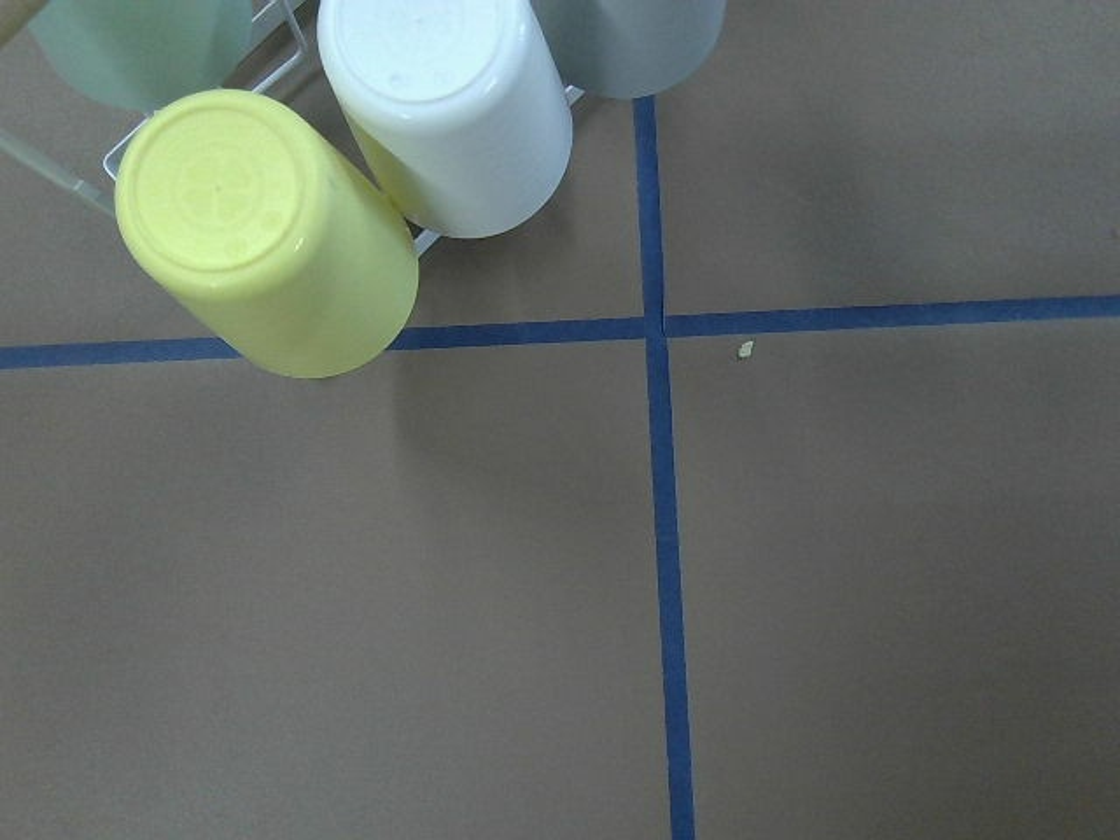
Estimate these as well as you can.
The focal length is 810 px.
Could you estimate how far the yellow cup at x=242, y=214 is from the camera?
Roughly 20.7 centimeters

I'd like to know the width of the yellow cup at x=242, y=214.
Roughly 5.9 centimeters

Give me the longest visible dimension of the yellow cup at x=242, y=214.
Roughly 9.8 centimeters

